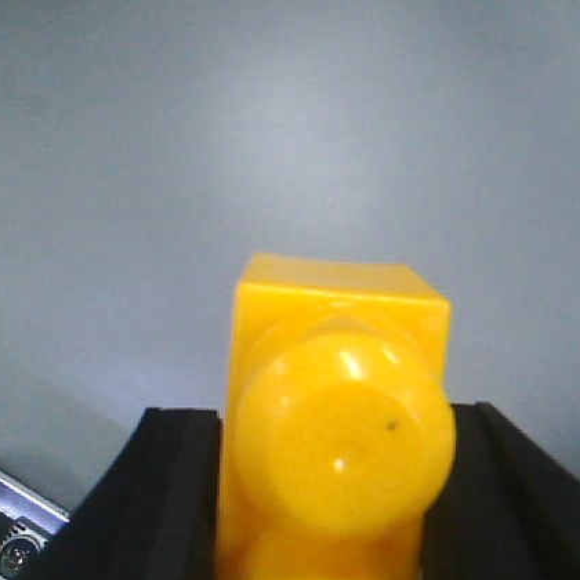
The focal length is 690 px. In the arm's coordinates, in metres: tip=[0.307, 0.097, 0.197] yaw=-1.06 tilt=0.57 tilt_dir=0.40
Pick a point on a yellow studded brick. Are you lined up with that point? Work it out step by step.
Yellow studded brick: at (339, 366)
Spot straight below the gripper: (316, 447)
Error right in the picture ≈ 0.000 m
Error up in the picture ≈ 0.013 m
Picture right, in the arm's axes = (cos(yaw), sin(yaw)) = (cos(-1.06), sin(-1.06)) = (0.489, -0.872)
Picture up, in the arm's axes = (-sin(yaw), cos(yaw)) = (0.872, 0.489)
Move = error right × picture right + error up × picture up = 0.000 × (0.489, -0.872) + 0.013 × (0.872, 0.489) = (0.011, 0.006) m
Target = tip + move = (0.307, 0.097) + (0.011, 0.006) = (0.318, 0.103) m
Length of the move = √(0.011² + 0.006²) = 0.013 m
Lined up (within 0.02 m)? 0.013 < 0.02, so yes
